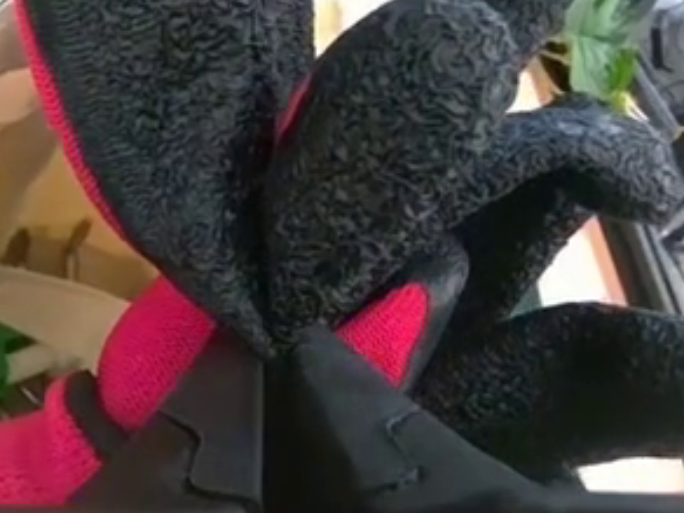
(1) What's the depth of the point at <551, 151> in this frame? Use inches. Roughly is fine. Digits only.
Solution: 4
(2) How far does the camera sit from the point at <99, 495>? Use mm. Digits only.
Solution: 58
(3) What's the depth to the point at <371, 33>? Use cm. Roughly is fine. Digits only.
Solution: 8
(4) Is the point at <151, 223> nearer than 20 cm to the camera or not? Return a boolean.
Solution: True
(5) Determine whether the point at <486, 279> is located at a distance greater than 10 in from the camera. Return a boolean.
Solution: False
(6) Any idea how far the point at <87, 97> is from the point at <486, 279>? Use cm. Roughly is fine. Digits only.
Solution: 7
